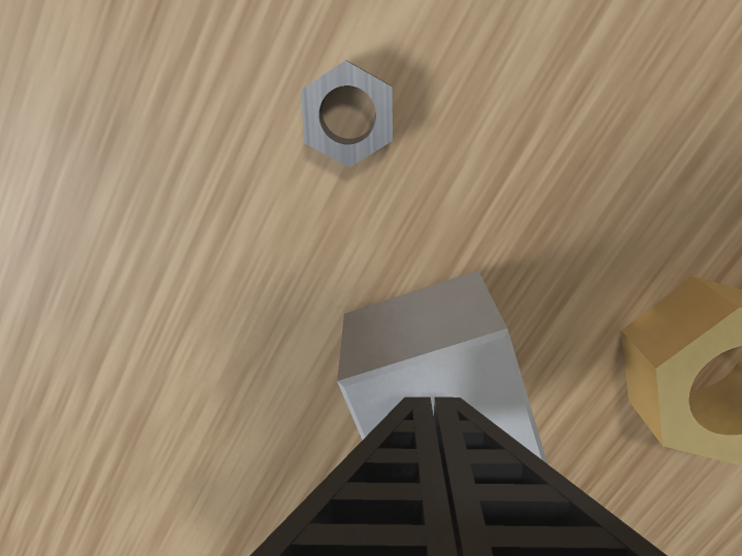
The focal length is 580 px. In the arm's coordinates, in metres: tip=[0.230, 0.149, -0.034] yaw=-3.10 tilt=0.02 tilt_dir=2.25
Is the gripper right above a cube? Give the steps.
Cube: at (435, 357)
Spot straight below the gripper: (424, 395)
Offset right in the picture ≈ 0.002 m
Offset up in the picture ≈ 0.009 m
Picture right, in the arm's axes = (cos(yaw), sin(yaw)) = (cos(-3.10), sin(-3.10)) = (-0.999, -0.042)
Picture up, in the arm's axes = (-sin(yaw), cos(yaw)) = (0.042, -0.999)
Move = offset right · picture right + offset up · picture up = 0.002 · (-0.999, -0.042) + 0.009 · (0.042, -0.999) = (-0.002, -0.009) m
Target = tip + move = (0.230, 0.149) + (-0.002, -0.009) = (0.228, 0.140) m
Length of the move = √((-0.002)² + (-0.009)²) = 0.009 m
Lined up (within 0.02 m)? 0.009 < 0.02, so yes
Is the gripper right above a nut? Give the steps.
Nut: at (333, 141)
Spot straight below the gripper: (424, 395)
Offset right in the picture ≈ -0.019 m
Offset up in the picture ≈ 0.048 m
Picture right, in the arm's axes = (cos(yaw), sin(yaw)) = (cos(-3.10), sin(-3.10)) = (-0.999, -0.042)
Picture up, in the arm's axes = (-sin(yaw), cos(yaw)) = (0.042, -0.999)
Move = offset right · picture right + offset up · picture up = -0.019 · (-0.999, -0.042) + 0.048 · (0.042, -0.999) = (0.021, -0.047) m
Target = tip + move = (0.230, 0.149) + (0.021, -0.047) = (0.251, 0.102) m
Length of the move = √(0.021² + (-0.047)²) = 0.051 m
Lined up (within 0.02 m)? 0.051 ≥ 0.02, so no
